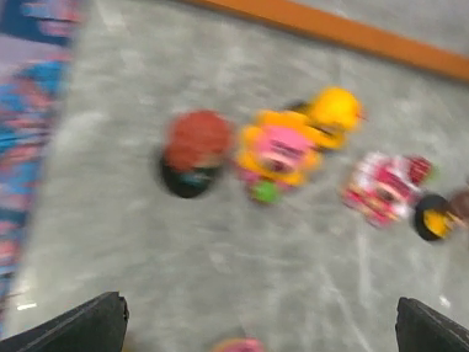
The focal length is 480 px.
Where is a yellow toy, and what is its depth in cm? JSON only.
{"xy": [334, 113], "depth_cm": 33.9}
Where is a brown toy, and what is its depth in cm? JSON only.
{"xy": [195, 154], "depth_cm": 30.0}
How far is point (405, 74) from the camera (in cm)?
44.5
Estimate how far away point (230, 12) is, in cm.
38.4
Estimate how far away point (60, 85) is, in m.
0.325
